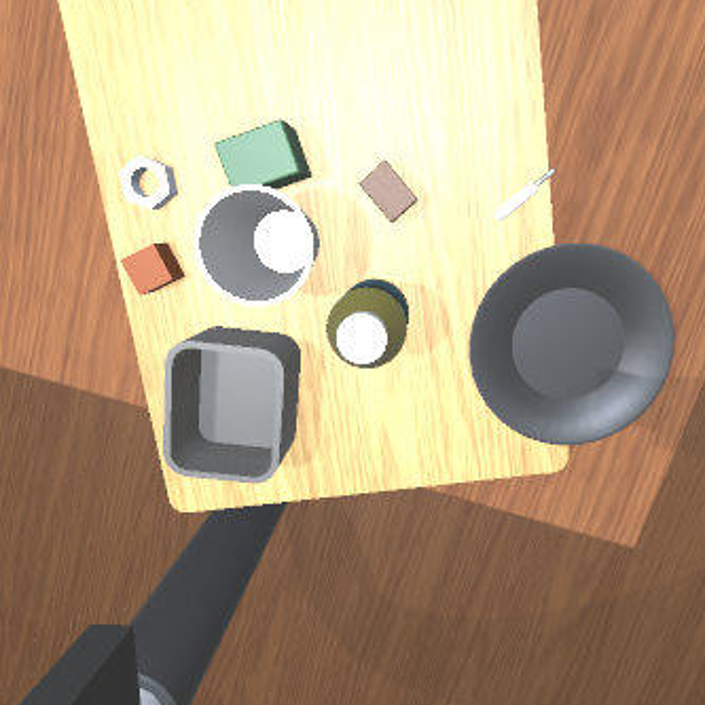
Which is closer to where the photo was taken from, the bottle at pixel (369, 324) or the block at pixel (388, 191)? The bottle
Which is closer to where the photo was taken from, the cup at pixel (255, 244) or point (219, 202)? Point (219, 202)
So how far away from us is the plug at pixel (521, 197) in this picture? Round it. 49 cm
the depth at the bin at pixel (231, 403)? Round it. 55 cm
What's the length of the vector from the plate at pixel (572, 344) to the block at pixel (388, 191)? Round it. 18 cm
